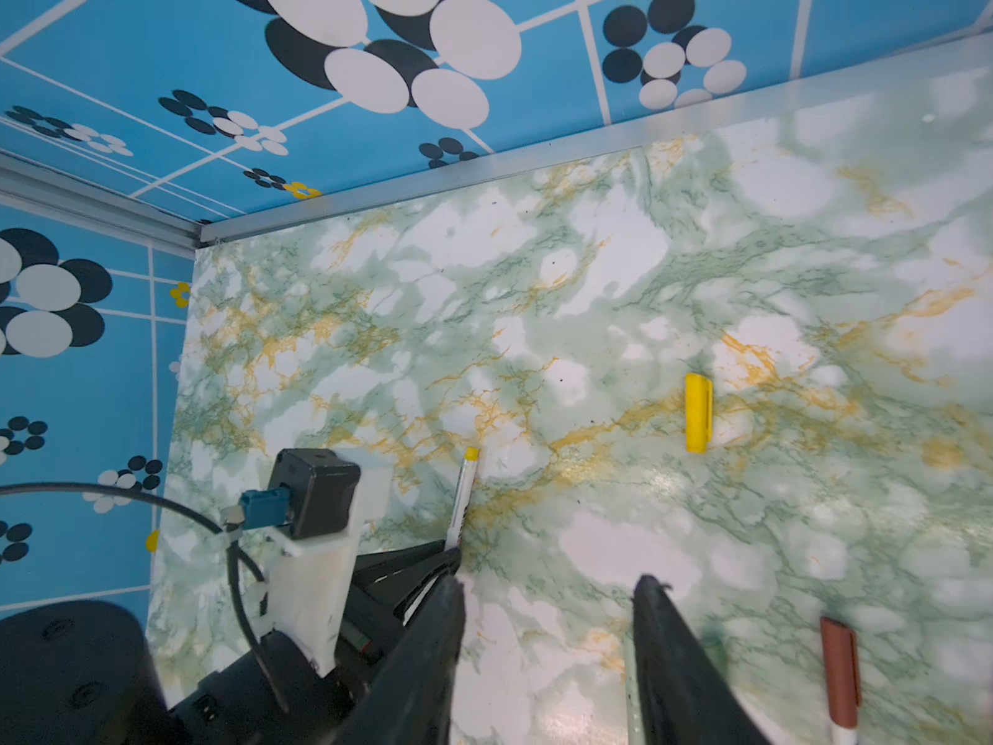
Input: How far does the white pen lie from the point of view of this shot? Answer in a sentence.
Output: The white pen sits 0.293 metres from the camera.
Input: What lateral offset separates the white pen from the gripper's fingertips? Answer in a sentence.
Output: The TCP must translate sideways to align with the white pen, by 0.051 metres to the left.
